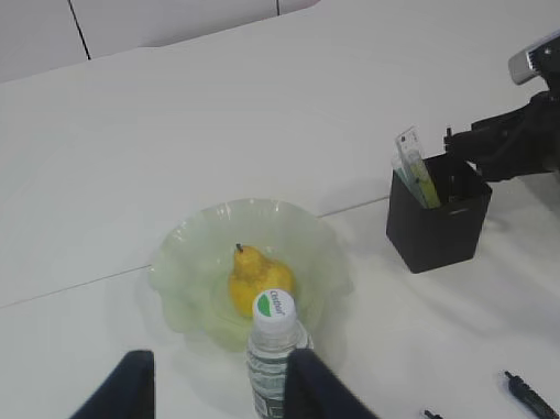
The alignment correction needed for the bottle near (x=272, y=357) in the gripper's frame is 45 mm to the right and 160 mm down.
